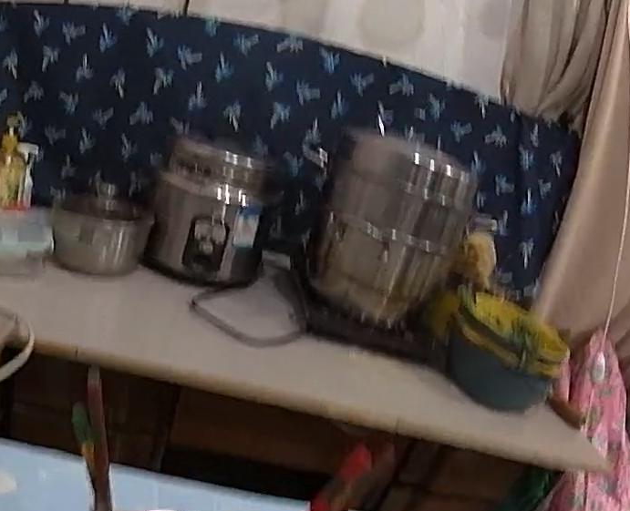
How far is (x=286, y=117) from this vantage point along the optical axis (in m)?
1.23

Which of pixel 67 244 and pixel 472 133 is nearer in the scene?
pixel 67 244

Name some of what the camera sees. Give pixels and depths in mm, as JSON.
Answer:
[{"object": "back counter", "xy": [159, 334], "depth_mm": 800}, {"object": "rice cooker", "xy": [212, 219], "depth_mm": 987}, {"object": "steamer pot", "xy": [400, 233], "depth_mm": 953}, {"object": "bowl", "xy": [501, 362], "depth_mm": 916}]

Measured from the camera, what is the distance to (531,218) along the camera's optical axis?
1276 millimetres

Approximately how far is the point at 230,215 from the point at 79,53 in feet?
1.77

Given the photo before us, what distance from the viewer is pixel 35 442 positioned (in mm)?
840

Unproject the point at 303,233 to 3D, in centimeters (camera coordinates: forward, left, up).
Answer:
(132.9, 2.7, 5.1)

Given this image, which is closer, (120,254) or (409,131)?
(120,254)

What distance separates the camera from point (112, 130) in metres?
1.20

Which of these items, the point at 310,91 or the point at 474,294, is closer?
the point at 474,294

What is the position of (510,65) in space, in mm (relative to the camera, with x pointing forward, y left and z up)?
(1373, -535, 516)

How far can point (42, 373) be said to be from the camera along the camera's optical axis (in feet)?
2.65

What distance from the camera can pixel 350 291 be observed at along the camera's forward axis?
99.7 centimetres

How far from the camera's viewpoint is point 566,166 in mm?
1309

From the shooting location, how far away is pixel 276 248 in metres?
1.34

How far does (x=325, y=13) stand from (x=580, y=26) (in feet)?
2.09

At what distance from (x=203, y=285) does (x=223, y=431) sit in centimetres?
28.9

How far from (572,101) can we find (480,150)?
0.30 metres
